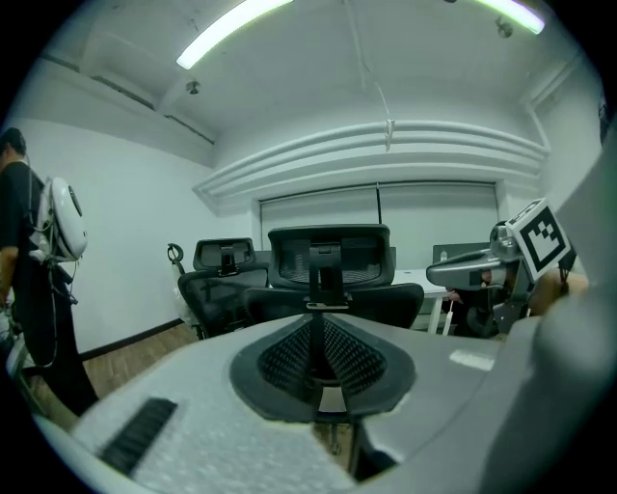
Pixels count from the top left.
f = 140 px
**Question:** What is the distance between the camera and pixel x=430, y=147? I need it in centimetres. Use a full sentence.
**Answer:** From the viewpoint of this photo, pixel x=430, y=147 is 112.1 cm away.

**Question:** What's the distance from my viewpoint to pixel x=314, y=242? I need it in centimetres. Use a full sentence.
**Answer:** The depth of pixel x=314, y=242 is 27.7 cm.

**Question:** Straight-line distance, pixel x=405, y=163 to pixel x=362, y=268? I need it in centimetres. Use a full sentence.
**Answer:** Measured point to point, pixel x=405, y=163 and pixel x=362, y=268 are 171.8 cm apart.

